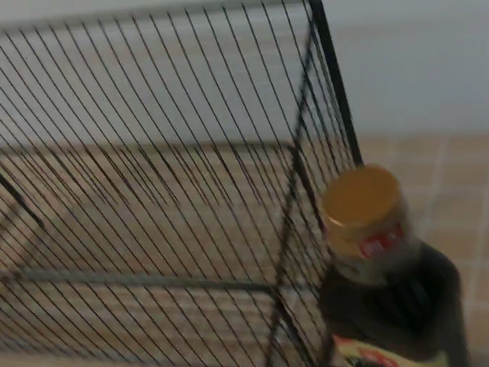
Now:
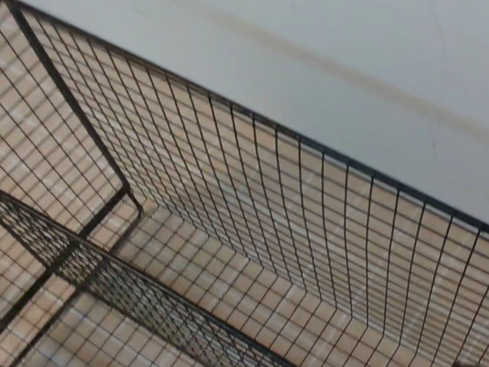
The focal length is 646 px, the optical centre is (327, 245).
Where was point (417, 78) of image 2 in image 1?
out of view
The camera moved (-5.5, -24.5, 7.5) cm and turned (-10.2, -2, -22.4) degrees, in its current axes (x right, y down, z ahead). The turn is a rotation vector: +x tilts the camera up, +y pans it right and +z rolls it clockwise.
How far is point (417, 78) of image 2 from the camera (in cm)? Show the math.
Same point in image 1: out of view, so can't triangulate
Depth by eye ≈ 41.7 cm
